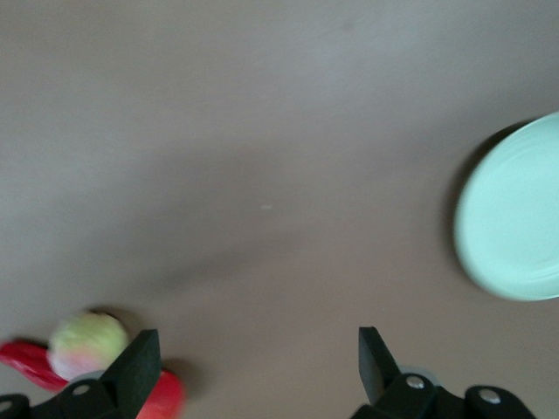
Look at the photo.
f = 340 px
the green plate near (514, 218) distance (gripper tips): 38.6 cm
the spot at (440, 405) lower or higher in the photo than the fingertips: lower
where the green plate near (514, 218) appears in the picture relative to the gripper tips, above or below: above
